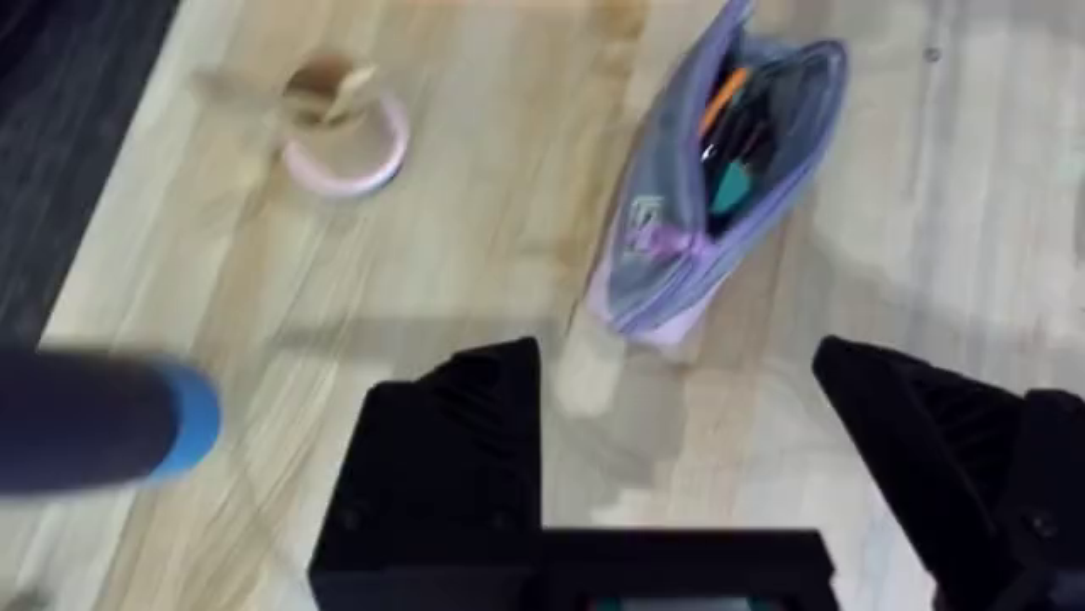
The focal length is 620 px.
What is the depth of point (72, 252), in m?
1.216
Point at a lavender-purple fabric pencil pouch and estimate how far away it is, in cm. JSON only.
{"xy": [653, 228], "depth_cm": 35.9}
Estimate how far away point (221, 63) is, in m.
0.423
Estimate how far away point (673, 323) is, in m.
0.398
